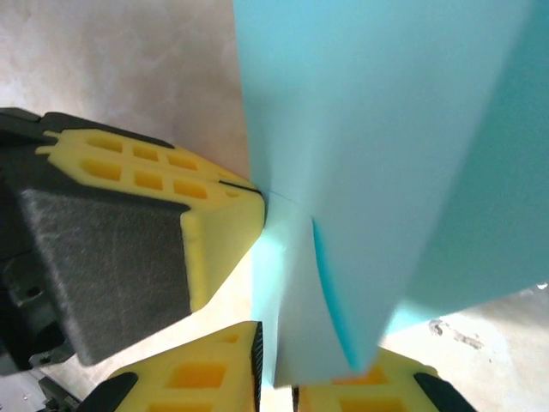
distance from camera to the folded paper seen at x=377, y=129: 3 inches
closest to lens, the spot at x=35, y=327 or the spot at x=200, y=142: the spot at x=35, y=327
measured depth of the spot at x=448, y=134: 3 inches
the folded paper seen at x=377, y=129–the spot at x=200, y=142 distance: 3 inches
estimated depth of the spot at x=342, y=95: 4 inches
depth to the spot at x=302, y=99: 4 inches
measured depth of the spot at x=214, y=50: 4 inches
the spot at x=117, y=148 depth from viewpoint: 4 inches
